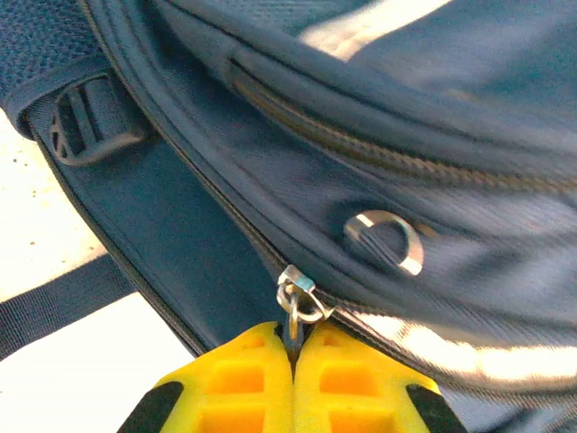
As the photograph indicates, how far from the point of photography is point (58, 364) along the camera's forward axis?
17.3 cm

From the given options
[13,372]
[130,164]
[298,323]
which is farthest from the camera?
[13,372]

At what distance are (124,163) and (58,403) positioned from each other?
0.421ft

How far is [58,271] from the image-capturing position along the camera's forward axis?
0.593ft

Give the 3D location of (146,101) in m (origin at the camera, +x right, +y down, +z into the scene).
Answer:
(-0.037, -0.030, 0.092)

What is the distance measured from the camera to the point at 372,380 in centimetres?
6.6

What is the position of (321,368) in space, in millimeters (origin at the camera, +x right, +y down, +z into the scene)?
(6, 30, 69)

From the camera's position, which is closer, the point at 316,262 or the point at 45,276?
the point at 316,262

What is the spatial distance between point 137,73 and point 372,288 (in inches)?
3.16

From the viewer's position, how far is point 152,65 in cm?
9.0

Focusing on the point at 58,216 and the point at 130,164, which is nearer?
the point at 130,164

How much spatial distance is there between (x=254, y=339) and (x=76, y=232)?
0.498ft

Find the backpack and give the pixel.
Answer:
(424, 135)

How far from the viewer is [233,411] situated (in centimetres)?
5.8

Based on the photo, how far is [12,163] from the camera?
184 mm

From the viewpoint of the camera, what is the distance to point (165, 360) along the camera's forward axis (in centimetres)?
18.7

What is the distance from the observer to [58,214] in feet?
0.609
